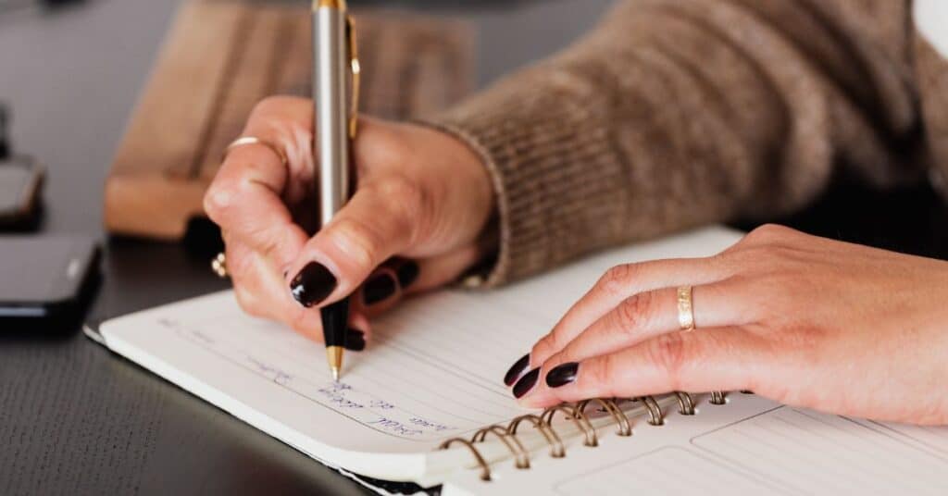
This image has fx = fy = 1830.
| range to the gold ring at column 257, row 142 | 0.577 m |
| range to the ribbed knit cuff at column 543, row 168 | 0.640 m |
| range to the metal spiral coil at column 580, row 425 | 0.491 m |
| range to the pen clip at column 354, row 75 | 0.575 m |
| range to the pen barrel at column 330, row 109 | 0.567 m |
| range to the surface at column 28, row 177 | 0.693 m |
